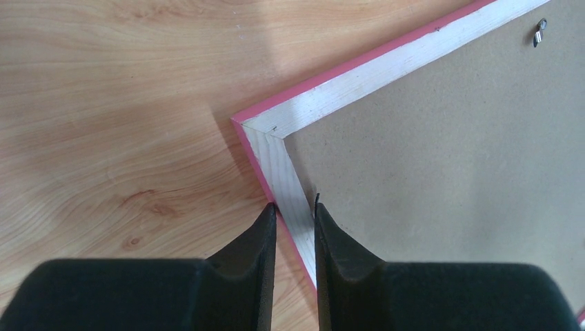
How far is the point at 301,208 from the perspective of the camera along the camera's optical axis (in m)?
0.153

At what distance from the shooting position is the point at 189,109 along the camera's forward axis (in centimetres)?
12.6

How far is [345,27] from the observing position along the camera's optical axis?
0.144 metres

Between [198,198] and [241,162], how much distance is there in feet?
0.086

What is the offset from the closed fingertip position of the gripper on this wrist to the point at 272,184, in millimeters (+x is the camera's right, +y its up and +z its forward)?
(-11, 11, -10)

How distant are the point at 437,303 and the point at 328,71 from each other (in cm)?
12.9

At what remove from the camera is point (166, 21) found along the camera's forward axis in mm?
113

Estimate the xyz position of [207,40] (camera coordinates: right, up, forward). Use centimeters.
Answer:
(-3.7, 5.2, 12.1)

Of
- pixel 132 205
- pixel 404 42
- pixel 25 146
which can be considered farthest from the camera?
pixel 404 42

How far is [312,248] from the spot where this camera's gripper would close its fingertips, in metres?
0.030

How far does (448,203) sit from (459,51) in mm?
99

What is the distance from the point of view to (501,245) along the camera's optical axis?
251 millimetres

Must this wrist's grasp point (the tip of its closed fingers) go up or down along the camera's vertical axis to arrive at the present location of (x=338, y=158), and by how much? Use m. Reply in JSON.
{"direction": "up", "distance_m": 0.024}

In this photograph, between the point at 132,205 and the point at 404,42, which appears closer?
the point at 132,205

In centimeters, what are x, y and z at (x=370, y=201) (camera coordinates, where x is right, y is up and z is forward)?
(4.3, -1.9, 17.7)

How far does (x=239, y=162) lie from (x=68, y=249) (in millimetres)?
79

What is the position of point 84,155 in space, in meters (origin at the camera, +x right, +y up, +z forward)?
(-0.083, 0.005, 0.114)

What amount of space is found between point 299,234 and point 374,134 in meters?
0.068

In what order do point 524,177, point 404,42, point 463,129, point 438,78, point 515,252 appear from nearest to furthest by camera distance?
point 404,42
point 438,78
point 463,129
point 524,177
point 515,252

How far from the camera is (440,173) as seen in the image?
7.62 inches

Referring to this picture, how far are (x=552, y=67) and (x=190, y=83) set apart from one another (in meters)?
0.242

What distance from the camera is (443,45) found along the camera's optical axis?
15.8 centimetres

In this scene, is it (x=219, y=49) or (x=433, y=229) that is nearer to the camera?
(x=219, y=49)

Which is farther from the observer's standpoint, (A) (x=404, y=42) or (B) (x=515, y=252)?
(B) (x=515, y=252)

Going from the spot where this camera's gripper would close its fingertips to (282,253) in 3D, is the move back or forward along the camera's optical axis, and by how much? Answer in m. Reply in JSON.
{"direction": "forward", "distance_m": 0.019}

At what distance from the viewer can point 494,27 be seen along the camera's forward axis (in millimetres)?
170

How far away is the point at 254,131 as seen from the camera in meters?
0.126
